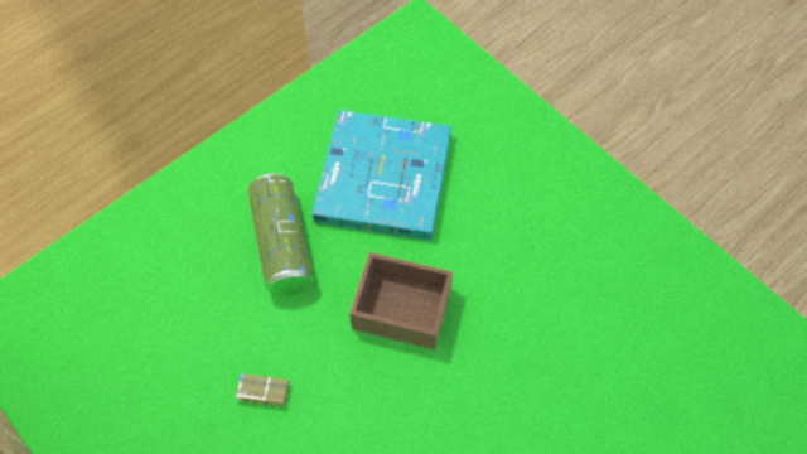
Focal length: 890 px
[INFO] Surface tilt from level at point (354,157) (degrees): 0 deg
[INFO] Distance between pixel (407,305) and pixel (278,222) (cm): 17.0cm
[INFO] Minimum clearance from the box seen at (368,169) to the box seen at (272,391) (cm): 19.5cm
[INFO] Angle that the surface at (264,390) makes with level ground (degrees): 0 deg
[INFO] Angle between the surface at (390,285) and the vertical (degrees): 90 deg
